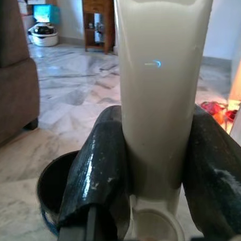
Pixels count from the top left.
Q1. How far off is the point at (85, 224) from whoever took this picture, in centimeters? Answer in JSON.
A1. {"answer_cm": 9.0}

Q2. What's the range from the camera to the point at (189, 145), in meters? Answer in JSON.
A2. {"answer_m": 0.066}

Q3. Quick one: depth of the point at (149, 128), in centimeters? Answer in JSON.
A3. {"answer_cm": 6.0}

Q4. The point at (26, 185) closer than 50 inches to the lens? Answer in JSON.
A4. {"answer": true}

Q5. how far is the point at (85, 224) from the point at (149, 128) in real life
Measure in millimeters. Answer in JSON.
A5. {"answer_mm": 55}

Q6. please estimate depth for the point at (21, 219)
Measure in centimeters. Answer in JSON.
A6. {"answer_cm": 91.7}

